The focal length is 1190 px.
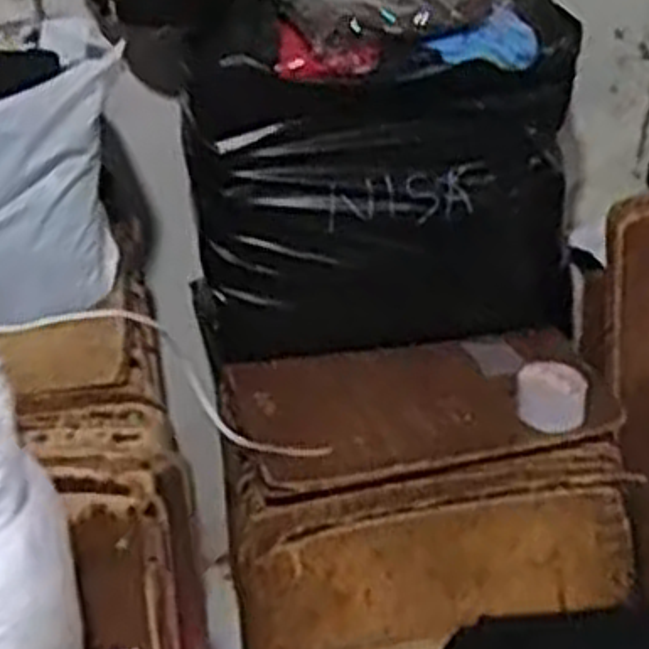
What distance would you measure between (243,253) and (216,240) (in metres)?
0.040

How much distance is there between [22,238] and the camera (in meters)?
1.321

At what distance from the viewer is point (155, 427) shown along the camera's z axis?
49.72 inches

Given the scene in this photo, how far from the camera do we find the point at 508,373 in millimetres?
1614

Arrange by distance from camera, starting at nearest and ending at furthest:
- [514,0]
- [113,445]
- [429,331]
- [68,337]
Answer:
[113,445] < [68,337] < [514,0] < [429,331]

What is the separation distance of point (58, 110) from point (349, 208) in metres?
0.431

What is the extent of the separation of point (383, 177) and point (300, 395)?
0.315 meters

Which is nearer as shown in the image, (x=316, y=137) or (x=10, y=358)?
(x=10, y=358)

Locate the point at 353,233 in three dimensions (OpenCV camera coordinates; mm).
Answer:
(38, -121, 1586)

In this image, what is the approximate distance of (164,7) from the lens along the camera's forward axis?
64.30 inches

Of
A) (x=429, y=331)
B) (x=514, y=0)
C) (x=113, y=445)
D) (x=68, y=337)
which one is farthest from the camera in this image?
(x=429, y=331)

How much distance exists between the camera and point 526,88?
151.6 cm

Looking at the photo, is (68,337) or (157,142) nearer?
(68,337)

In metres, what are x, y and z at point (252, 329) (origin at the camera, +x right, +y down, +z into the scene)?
(-0.101, 0.006, 1.664)

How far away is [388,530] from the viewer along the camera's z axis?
4.785ft

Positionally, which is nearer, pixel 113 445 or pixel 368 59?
pixel 113 445

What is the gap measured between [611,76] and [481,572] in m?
0.865

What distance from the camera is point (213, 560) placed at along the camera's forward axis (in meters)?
2.113

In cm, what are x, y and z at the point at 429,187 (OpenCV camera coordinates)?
(13.6, -17.9, 155.7)

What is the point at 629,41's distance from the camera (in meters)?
1.895

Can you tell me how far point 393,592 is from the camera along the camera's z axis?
4.817 feet

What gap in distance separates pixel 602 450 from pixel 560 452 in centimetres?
5.6

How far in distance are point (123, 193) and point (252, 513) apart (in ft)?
1.826
